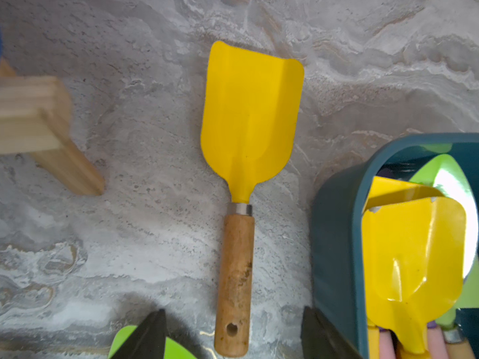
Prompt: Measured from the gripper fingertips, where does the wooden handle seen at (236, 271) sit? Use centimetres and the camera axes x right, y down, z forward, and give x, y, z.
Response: (0.1, -0.4, 4.3)

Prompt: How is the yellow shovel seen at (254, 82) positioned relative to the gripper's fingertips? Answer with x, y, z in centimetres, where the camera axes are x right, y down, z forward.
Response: (1.4, -12.2, 6.4)

